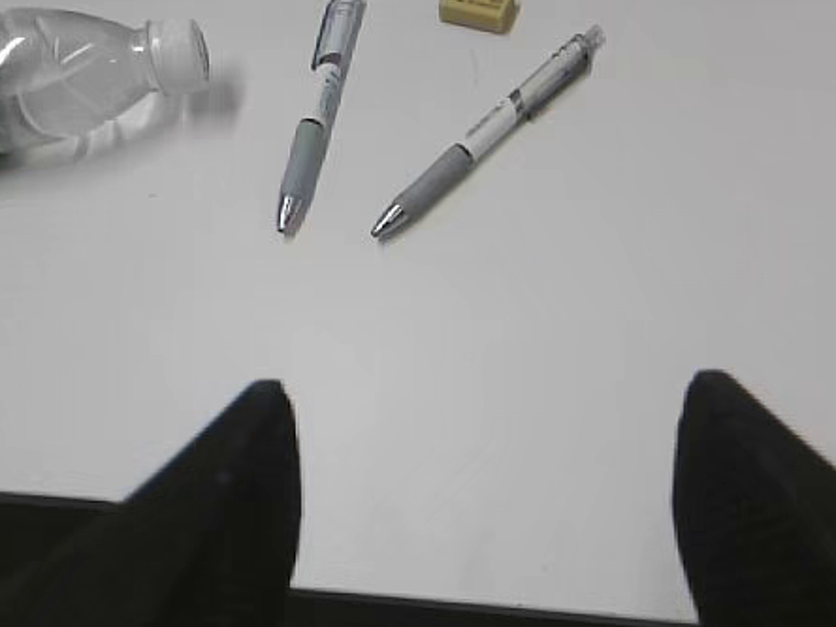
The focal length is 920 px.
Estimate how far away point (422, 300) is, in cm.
36.6
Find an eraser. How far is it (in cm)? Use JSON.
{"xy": [471, 2], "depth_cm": 43.3}
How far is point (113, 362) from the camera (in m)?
0.36
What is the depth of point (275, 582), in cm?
10.9
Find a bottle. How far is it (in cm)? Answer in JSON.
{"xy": [19, 78], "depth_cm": 37.6}
